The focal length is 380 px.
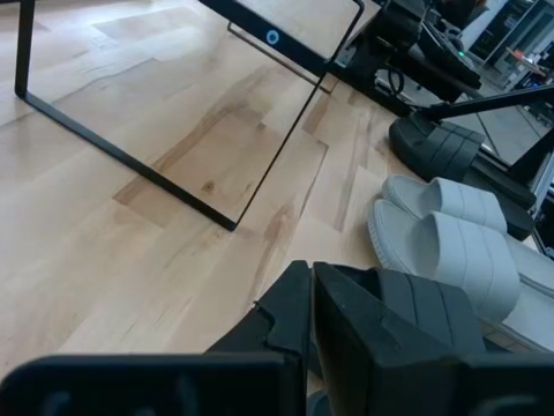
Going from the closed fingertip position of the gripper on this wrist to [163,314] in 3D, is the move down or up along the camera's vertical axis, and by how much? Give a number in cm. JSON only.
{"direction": "down", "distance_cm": 5.1}

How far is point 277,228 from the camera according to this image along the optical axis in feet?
1.141

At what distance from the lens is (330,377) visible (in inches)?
3.20

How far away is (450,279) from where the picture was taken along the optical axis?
32.4 centimetres

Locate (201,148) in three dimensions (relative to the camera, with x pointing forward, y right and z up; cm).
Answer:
(37.8, -7.6, 6.0)

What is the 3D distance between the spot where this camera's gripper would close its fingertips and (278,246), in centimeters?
22.5

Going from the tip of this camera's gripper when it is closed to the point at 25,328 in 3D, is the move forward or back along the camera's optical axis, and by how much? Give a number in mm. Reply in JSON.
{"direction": "forward", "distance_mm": 97}

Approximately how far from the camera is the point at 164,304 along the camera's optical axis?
0.251m

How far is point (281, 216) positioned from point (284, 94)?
262 millimetres

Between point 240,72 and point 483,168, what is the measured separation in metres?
0.463

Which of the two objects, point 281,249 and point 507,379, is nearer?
point 507,379

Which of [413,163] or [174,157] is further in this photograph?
[413,163]

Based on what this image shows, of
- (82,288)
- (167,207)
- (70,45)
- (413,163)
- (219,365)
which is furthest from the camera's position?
(413,163)

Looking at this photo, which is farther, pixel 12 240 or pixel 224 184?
pixel 224 184

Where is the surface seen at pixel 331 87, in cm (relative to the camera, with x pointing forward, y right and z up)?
(68.6, 10.0, 22.1)

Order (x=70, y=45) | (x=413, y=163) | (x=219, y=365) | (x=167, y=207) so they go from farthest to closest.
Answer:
1. (x=413, y=163)
2. (x=70, y=45)
3. (x=167, y=207)
4. (x=219, y=365)

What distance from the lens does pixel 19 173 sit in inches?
10.69

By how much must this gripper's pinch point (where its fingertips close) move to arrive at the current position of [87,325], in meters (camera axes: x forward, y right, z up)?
(0.112, -0.124, -0.050)

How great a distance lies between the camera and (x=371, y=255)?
15.12 inches

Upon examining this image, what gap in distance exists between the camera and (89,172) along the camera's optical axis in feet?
0.985

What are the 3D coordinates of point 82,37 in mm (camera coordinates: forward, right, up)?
(427, -223, 195)

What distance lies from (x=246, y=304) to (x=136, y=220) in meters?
0.106

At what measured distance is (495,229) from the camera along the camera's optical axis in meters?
0.398

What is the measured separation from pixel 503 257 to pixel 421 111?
18.00 inches

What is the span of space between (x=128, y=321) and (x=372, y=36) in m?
0.641

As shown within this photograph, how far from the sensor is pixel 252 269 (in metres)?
0.303

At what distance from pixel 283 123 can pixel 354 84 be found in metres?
0.315
